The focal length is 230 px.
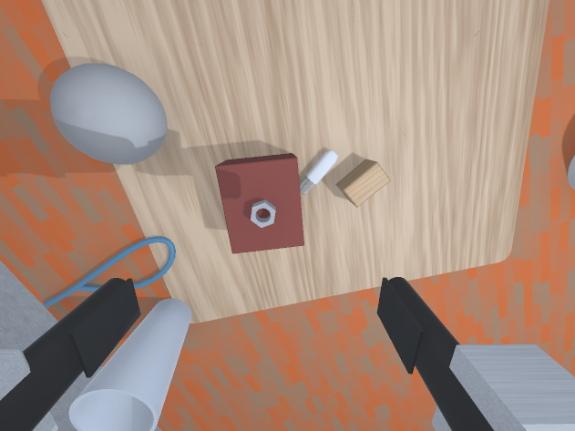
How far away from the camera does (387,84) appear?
0.222 meters

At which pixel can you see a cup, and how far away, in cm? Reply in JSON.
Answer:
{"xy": [135, 376], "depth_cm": 18.7}

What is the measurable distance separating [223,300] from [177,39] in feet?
0.893

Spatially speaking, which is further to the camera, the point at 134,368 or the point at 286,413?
the point at 286,413

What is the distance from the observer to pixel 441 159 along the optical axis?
0.248 meters

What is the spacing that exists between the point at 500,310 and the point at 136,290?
1.597 ft

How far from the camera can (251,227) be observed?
204mm

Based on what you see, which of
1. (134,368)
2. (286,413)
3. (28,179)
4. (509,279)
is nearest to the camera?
(134,368)

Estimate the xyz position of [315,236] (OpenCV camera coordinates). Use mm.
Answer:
(32, 24, 269)

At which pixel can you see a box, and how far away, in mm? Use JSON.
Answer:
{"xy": [258, 188], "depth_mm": 193}

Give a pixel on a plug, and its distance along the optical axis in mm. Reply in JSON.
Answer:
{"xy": [318, 171], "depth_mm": 233}

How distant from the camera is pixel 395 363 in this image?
348 mm

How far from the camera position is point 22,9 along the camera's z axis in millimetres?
189

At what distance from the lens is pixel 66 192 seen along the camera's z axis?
23.8 cm

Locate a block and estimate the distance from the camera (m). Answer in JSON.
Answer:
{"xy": [363, 181], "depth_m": 0.220}

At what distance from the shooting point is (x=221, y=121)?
22.4 cm

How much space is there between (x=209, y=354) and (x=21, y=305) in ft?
5.771

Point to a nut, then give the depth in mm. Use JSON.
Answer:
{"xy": [260, 220], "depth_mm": 196}

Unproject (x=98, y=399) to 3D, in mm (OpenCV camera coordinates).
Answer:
(-165, 160, 204)

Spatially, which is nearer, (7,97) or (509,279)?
(7,97)

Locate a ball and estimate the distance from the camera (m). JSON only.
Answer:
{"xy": [108, 113], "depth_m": 0.155}

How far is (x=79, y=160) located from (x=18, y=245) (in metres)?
0.125

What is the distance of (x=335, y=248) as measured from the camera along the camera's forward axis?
0.276 m
